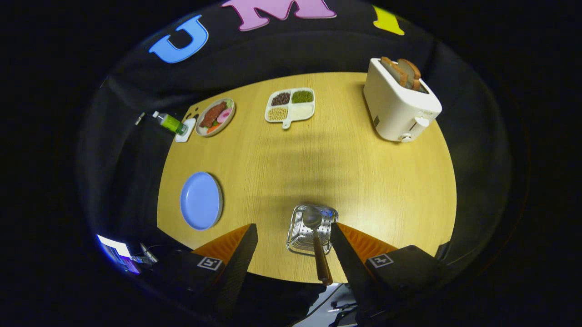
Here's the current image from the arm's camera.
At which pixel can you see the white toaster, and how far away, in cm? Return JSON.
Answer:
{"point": [400, 101], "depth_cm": 18}
